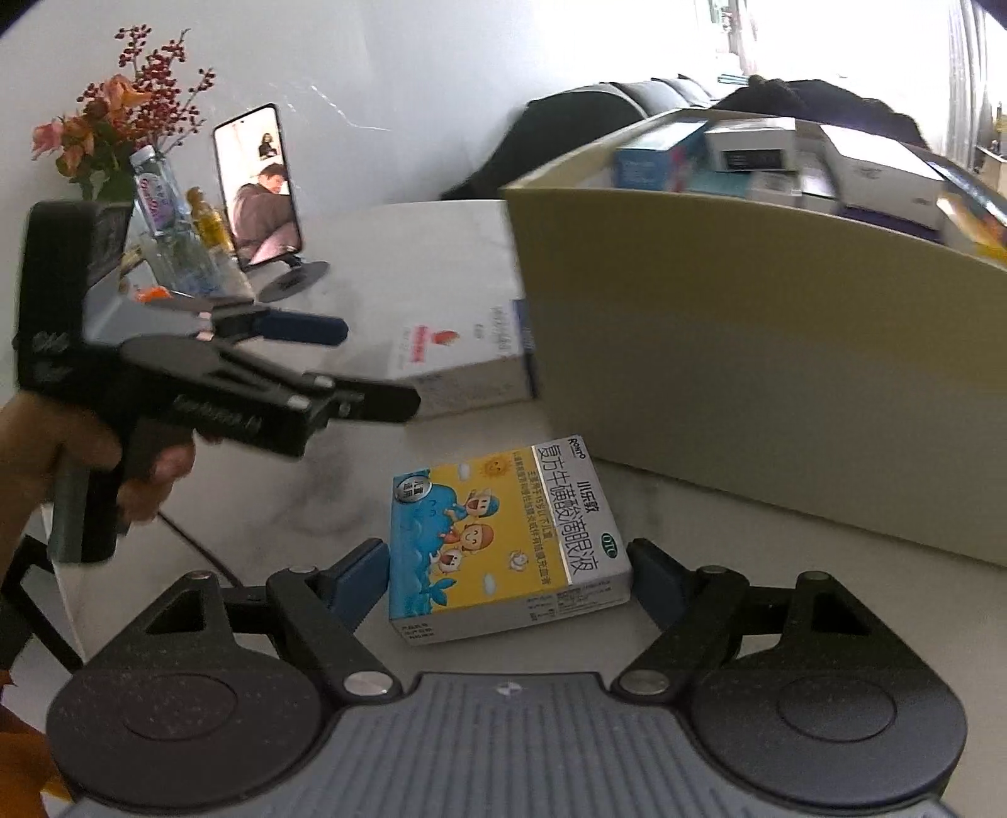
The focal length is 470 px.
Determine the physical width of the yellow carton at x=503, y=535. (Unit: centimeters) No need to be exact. 7 centimeters
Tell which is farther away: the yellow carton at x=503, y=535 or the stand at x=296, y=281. the stand
